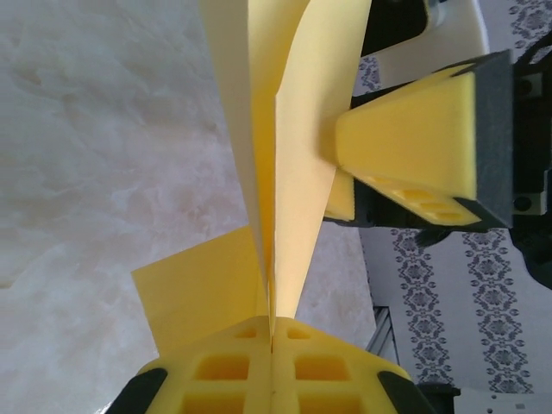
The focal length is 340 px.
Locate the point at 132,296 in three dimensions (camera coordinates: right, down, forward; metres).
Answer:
(-0.089, 0.055, 0.217)

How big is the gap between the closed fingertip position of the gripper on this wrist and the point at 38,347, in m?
0.142

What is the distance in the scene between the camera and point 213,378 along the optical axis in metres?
0.071

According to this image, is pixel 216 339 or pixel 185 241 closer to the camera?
pixel 216 339

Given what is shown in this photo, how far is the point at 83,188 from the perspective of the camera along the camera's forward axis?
0.656 feet

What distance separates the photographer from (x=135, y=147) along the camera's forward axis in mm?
237

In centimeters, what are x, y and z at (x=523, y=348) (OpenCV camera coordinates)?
(47.1, 25.6, 62.3)

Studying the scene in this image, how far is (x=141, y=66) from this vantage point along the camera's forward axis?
0.252m

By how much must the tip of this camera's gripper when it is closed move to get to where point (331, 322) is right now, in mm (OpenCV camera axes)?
(86, 124, 385)

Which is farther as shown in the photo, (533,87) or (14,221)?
(14,221)

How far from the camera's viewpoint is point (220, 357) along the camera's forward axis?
0.070m

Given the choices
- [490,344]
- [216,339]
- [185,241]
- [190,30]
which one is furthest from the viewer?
[490,344]

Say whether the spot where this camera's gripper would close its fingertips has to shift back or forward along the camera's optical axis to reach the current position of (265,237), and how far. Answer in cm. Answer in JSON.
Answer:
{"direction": "back", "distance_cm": 1.7}

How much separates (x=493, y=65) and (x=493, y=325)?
719mm

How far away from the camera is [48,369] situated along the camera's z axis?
0.170m

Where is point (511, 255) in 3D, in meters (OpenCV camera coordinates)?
(0.442, 0.084, 0.614)

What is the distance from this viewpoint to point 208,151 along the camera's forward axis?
0.996ft

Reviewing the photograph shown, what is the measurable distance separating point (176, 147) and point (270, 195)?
215mm

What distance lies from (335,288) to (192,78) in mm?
357

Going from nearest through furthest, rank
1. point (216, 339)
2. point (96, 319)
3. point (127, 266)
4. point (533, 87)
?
point (216, 339), point (533, 87), point (96, 319), point (127, 266)

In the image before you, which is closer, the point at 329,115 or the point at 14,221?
the point at 329,115

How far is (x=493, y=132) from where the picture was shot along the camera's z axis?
8.7 cm

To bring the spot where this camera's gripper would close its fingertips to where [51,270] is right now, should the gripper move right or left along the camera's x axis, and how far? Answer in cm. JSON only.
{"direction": "left", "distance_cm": 11.7}

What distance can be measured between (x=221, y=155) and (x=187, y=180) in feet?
0.181

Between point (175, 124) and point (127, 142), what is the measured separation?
2.08 inches

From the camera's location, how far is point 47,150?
0.608 feet

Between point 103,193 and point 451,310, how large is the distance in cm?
69.5
